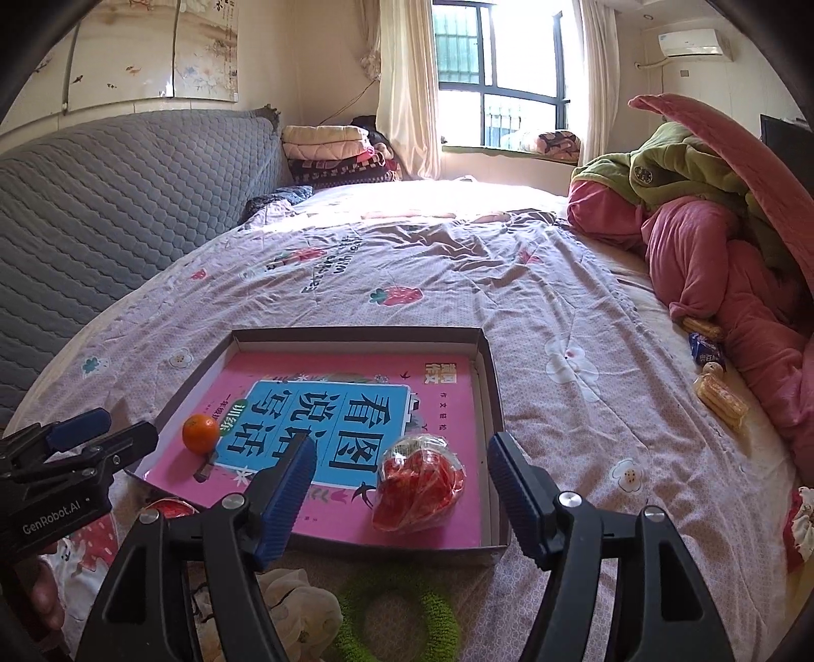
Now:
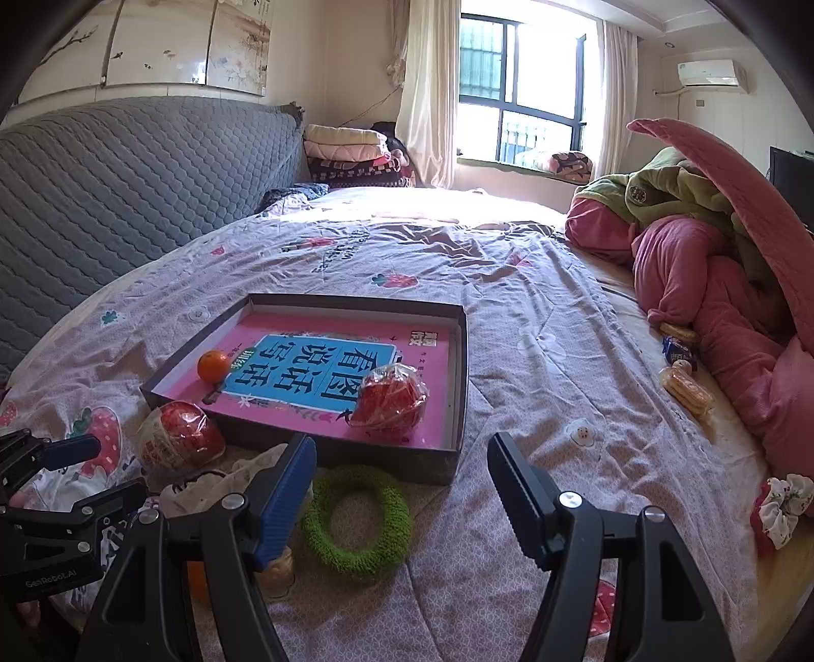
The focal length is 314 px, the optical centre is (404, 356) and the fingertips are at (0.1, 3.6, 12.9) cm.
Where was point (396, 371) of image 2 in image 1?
[423, 451]
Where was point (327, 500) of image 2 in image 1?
[357, 609]
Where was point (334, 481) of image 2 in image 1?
[364, 590]
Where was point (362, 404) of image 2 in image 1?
[387, 502]
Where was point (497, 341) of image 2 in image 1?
[523, 367]
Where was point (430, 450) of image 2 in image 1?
[474, 549]
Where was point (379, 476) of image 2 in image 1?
[415, 581]
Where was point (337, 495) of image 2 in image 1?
[368, 598]
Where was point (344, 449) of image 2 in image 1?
[370, 553]
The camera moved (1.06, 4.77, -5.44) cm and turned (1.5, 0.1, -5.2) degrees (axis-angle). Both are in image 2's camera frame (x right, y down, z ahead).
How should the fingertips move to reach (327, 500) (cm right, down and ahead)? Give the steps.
In image 1: (357, 609)
Lens distortion: too large to triangulate
Depth ≈ 18.0 cm
Right of the camera ≈ -4.9 cm
Down from the camera ≈ 9.1 cm
Offset = (right, down, depth) - fingertips = (-4.9, 9.1, 18.0) - (0.1, 3.6, 12.9) = (-5.0, 5.5, 5.1) cm
Is that point where the fingertips would close? no
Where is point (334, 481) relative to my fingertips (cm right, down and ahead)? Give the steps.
In image 1: (364, 590)
Lens distortion: too large to triangulate
Depth ≈ 18.8 cm
Right of the camera ≈ -4.5 cm
Down from the camera ≈ 8.1 cm
Offset = (right, down, depth) - fingertips = (-4.5, 8.1, 18.8) - (0.1, 3.6, 12.9) = (-4.6, 4.5, 5.9) cm
Is that point where the fingertips would close? no
